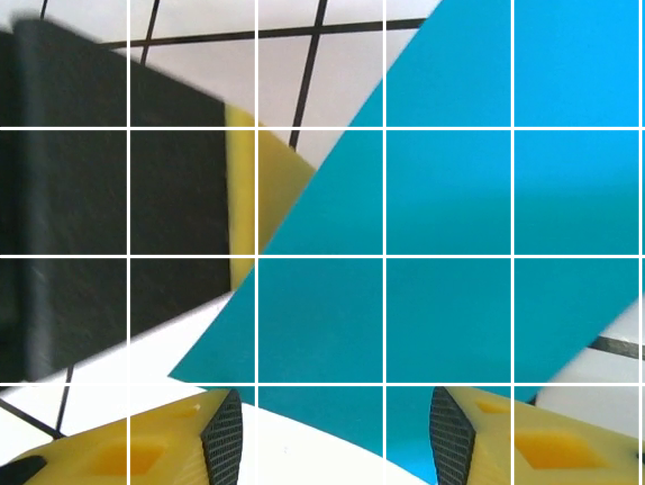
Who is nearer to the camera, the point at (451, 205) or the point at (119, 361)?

the point at (451, 205)

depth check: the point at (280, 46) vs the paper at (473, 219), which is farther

the point at (280, 46)

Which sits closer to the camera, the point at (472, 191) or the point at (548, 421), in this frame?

the point at (548, 421)

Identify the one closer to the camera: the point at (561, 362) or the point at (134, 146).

the point at (134, 146)

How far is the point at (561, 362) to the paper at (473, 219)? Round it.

approximately 5 centimeters

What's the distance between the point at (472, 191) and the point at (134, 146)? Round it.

approximately 10 centimeters

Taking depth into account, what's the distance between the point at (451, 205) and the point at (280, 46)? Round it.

approximately 10 centimeters

